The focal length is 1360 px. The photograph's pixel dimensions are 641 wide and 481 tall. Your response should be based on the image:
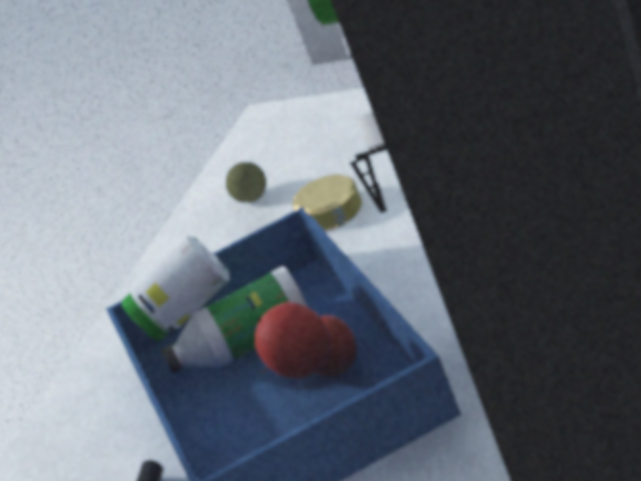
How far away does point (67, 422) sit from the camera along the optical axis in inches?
60.74

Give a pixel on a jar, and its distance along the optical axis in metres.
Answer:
[174, 289], 1.473 metres

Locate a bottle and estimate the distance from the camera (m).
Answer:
(231, 323), 1.487 m

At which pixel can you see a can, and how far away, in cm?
[330,201], 168.0 cm

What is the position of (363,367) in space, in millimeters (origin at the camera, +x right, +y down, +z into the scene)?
(45, 133, 1435)

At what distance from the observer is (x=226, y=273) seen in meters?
1.50

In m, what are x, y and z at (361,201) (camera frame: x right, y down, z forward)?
(0.051, -0.049, 1.708)

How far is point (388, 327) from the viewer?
1.43m

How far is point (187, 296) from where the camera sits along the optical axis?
1.48 meters

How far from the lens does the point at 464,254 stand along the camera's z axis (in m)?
0.88

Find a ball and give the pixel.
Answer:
(245,182)

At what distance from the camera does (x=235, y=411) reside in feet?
4.75

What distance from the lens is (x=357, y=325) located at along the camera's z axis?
4.925ft

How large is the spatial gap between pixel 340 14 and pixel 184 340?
2.460ft

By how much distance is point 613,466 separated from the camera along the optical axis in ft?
3.09
